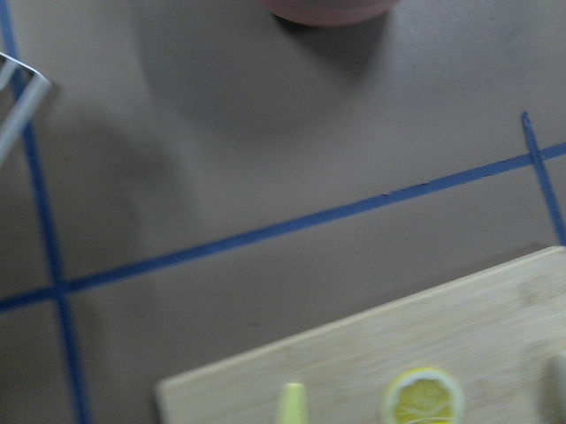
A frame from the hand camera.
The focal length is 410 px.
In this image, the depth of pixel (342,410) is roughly 0.29 m.
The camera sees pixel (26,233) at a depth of 0.31 m.
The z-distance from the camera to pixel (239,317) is 0.31 m.
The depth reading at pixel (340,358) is 0.30 m.
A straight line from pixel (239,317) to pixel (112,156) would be 0.16 m long.
